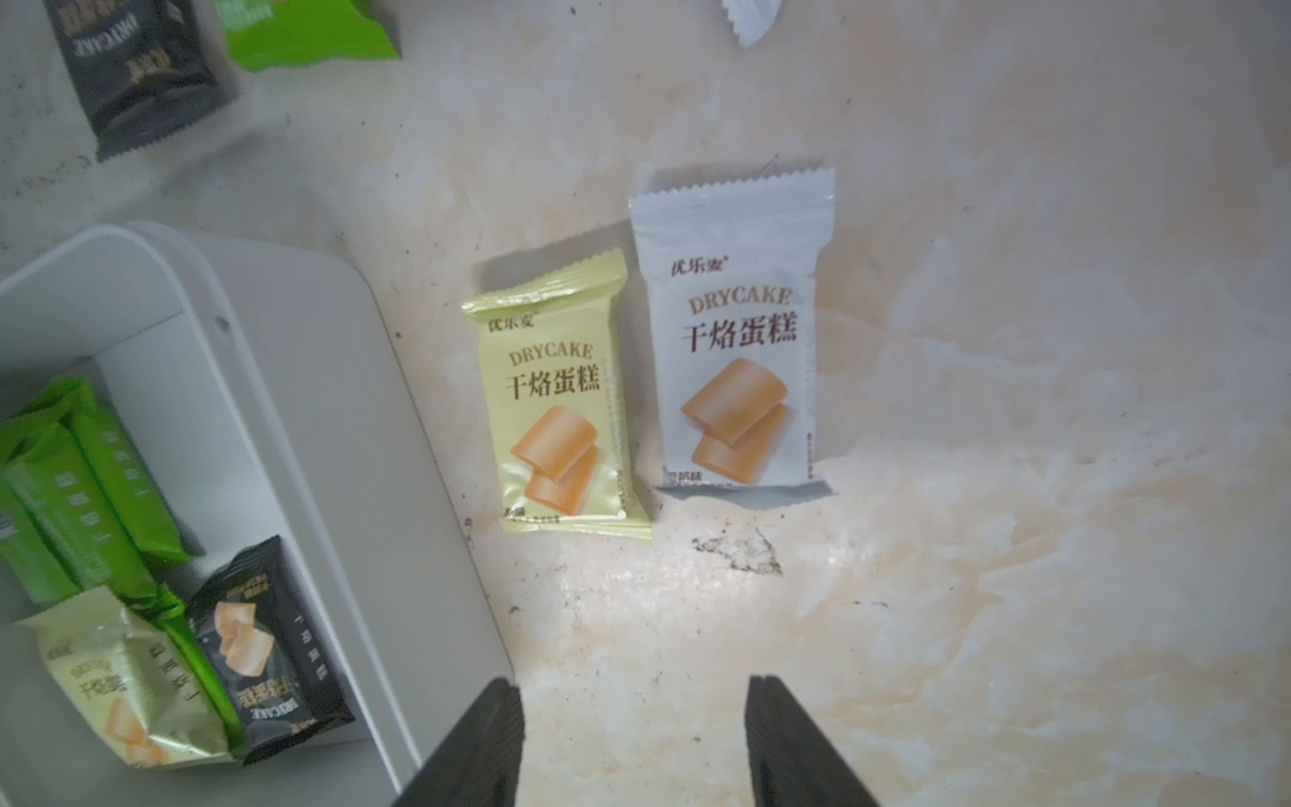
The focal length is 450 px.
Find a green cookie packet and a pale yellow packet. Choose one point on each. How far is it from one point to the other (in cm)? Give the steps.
Green cookie packet: at (276, 31), depth ≈ 13.4 cm
Pale yellow packet: at (549, 343), depth ≈ 13.7 cm
Gap across the image ≈ 11.8 cm
Depth gap = 13.7 - 13.4 = 0.3 cm
Straight-line distance = sqrt(gap across the image^2 + depth gap^2) = sqrt(11.8^2 + 0.3^2) = 11.8 cm
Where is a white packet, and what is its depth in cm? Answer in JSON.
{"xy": [733, 242], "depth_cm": 12.3}
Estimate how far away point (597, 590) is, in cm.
16.8
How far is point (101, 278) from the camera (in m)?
0.127
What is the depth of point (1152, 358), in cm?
11.9
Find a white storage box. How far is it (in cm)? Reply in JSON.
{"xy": [226, 337], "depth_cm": 11.3}
